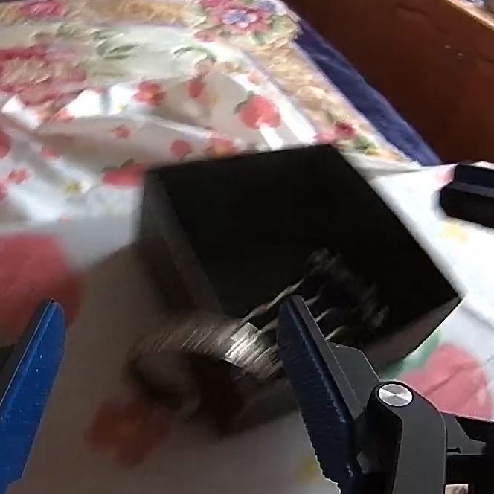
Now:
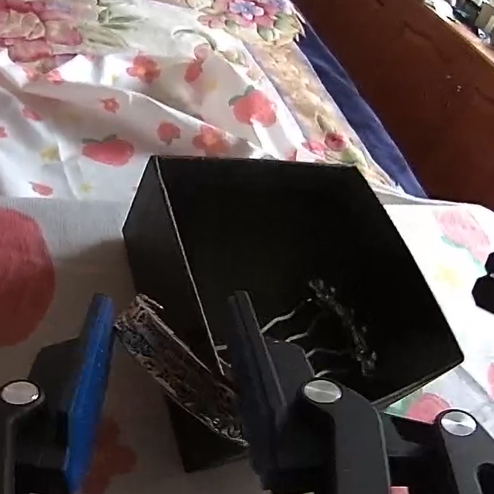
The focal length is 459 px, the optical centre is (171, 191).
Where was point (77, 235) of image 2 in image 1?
[94, 247]
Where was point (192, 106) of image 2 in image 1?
[201, 120]
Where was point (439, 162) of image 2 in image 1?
[455, 132]
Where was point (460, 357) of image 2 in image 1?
[457, 294]
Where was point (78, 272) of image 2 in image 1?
[99, 278]
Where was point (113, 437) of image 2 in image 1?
[146, 414]
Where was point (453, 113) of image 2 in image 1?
[459, 81]
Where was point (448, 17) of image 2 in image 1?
out of view
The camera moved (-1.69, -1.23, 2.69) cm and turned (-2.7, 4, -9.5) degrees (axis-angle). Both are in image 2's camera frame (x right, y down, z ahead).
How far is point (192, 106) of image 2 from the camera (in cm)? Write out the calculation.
Same point in image 1: (201, 120)
Lens distortion: small
With the camera's turn undone = (201, 120) rotated by (2.7, -4, 9.5) degrees = (182, 101)
Parallax in x = 182 - 192 = -10 px
Pixels from centre = 182 - 171 = 11 px
Depth = (focal length · move right - pixels from centre · move ahead) / parallax = (459 · (-1.69) - 11 · 2.69) / (-10) = (-775.71 - 29.59) / (-10) = -805.3 / (-10) = 80.5 cm
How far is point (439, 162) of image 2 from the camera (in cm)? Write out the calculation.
Same point in image 1: (455, 132)
Lens distortion: too large to triangulate
Depth ≈ 134.1 cm
